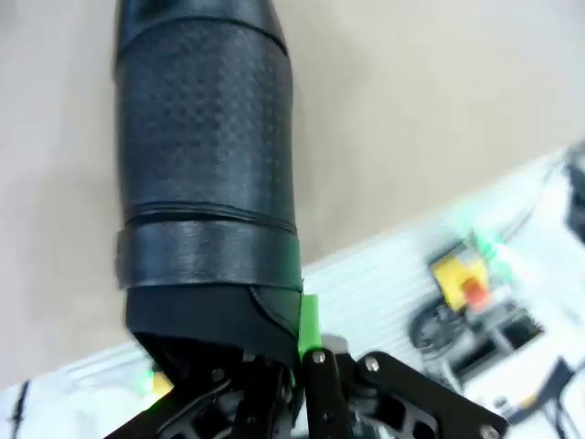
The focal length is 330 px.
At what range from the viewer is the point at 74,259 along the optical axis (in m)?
0.212

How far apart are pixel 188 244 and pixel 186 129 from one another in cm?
3.6

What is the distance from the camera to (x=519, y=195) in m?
0.471

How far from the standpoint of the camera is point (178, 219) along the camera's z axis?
3.75 inches

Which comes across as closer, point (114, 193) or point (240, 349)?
point (240, 349)

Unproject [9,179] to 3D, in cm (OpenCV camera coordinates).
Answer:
(-19.6, -3.1, 16.6)

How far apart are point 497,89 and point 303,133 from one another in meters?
0.164

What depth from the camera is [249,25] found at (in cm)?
10.3

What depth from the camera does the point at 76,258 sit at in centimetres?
21.2

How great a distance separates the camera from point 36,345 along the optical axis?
24.7 cm

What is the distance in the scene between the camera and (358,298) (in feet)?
1.679

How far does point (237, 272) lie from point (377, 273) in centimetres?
41.8

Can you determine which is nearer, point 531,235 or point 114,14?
point 114,14

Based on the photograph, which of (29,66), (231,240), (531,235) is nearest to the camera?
(231,240)

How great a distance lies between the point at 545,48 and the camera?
7.82 inches

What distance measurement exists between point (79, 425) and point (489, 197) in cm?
91.7

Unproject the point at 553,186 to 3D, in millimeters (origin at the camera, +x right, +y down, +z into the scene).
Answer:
(474, -72, 475)

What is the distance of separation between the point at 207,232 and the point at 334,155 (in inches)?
5.55

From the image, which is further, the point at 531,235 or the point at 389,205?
the point at 531,235

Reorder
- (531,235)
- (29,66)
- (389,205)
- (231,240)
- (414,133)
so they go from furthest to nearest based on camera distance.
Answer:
(531,235), (389,205), (414,133), (29,66), (231,240)

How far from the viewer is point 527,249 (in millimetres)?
450

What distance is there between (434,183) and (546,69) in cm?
15.8

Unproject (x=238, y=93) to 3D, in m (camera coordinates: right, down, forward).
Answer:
(-0.019, -0.043, 0.102)
